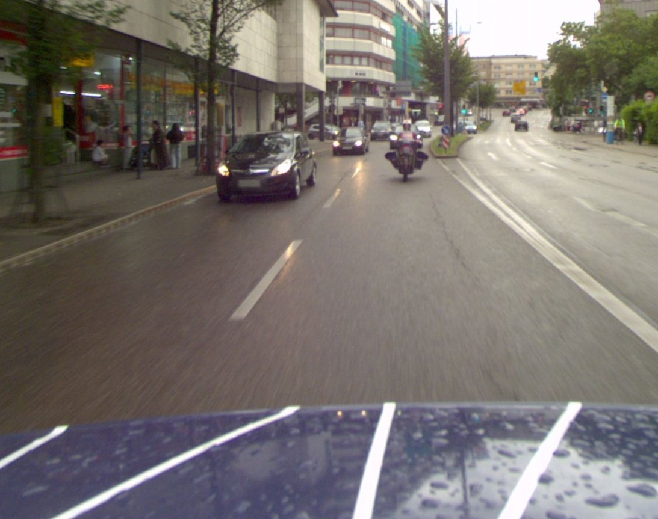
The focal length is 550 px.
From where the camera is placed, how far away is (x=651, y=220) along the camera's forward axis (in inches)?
371

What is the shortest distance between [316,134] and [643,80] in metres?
33.9

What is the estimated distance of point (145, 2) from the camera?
46.2ft

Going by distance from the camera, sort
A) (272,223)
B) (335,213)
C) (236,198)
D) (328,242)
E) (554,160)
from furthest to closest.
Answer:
(554,160)
(236,198)
(335,213)
(272,223)
(328,242)

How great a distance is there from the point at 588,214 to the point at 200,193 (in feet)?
28.3

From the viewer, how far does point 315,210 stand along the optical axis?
1098cm

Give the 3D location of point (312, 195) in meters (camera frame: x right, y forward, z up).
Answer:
(-0.33, 13.17, 1.53)

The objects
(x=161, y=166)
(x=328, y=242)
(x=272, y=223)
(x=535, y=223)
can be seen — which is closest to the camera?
(x=328, y=242)

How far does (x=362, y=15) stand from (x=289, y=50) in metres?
40.0

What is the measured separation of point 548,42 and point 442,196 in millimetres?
69447

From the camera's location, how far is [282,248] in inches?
310

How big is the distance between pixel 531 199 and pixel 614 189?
3.98 meters

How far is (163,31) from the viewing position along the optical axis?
15.3 m

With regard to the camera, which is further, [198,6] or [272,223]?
[198,6]

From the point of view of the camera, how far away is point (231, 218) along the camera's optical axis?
1043 cm

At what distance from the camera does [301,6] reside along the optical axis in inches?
1169

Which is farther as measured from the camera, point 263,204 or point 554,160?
point 554,160

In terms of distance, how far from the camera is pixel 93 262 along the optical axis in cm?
760

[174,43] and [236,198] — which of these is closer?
[236,198]

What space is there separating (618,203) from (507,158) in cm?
1428

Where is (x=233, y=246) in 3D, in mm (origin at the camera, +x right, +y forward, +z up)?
(-1296, 8117, 223)

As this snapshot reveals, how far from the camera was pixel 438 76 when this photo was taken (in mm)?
28059

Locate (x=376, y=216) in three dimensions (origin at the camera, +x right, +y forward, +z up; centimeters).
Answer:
(90, 994, 77)
